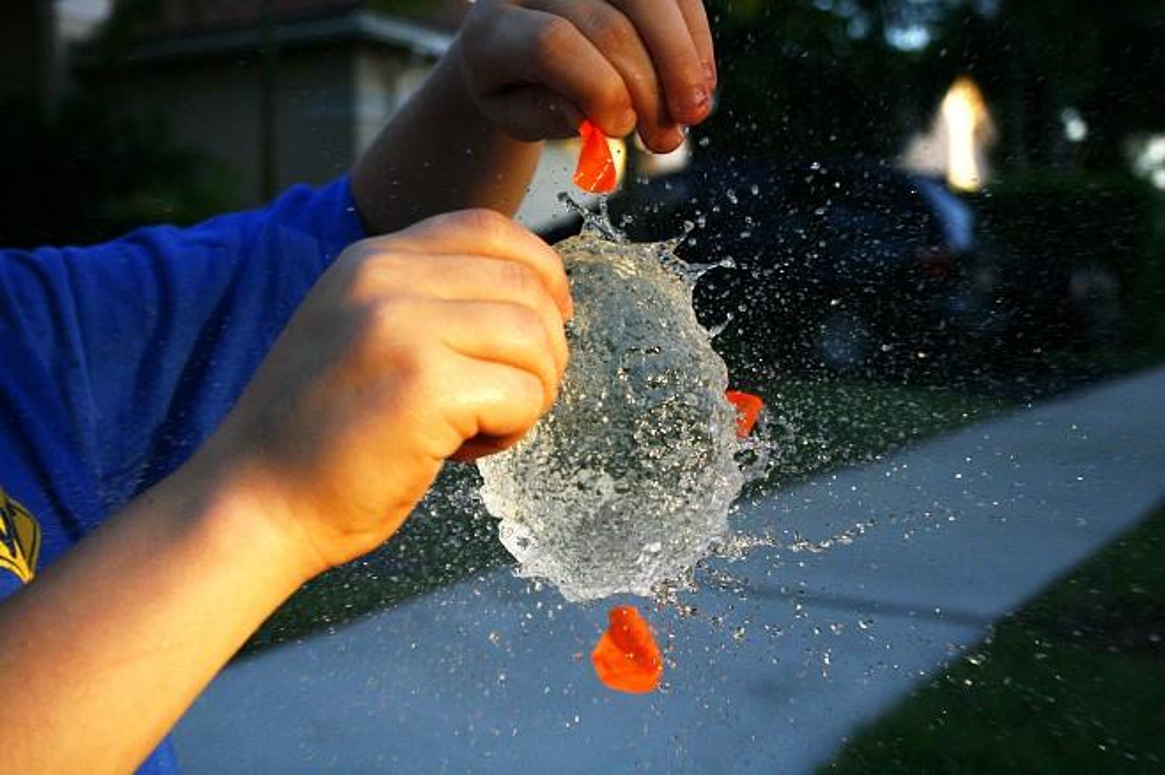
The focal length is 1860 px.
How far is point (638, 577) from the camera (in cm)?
49.7
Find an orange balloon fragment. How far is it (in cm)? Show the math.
Location: (627, 653)
Opposite edges: (618, 606), (634, 692)
Size in pixels = sqrt((634 - 618)^2 + (692 - 606)^2) = 87 px
Physical size ≈ 2.3 cm
Distance = focal length * physical size / size in pixels = 1860 * 2.3 / 87 = 49.2 cm
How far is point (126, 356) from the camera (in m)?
0.58
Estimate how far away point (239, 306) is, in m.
0.61
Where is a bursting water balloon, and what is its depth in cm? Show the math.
Location: (624, 436)
Opposite edges: (595, 598), (655, 245)
Size in pixels = sqrt((655 - 595)^2 + (598 - 245)^2) = 358 px
Physical size ≈ 9.4 cm
Distance = focal length * physical size / size in pixels = 1860 * 9.4 / 358 = 48.8 cm
